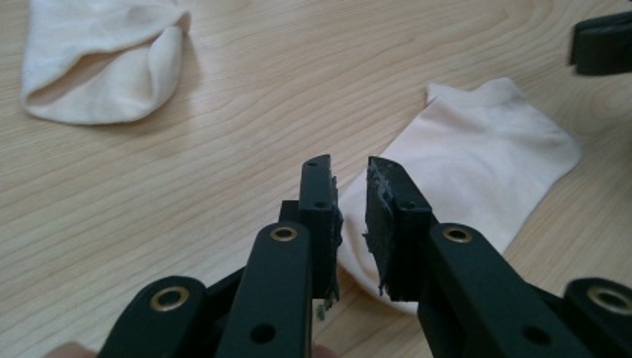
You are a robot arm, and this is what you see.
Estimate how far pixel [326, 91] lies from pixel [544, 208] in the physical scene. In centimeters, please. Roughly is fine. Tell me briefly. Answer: Around 14 cm, point to point.
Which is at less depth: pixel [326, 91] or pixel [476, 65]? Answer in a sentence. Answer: Pixel [326, 91] is nearer the lens.
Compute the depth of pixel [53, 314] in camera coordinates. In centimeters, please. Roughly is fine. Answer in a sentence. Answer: It's about 11 cm away.
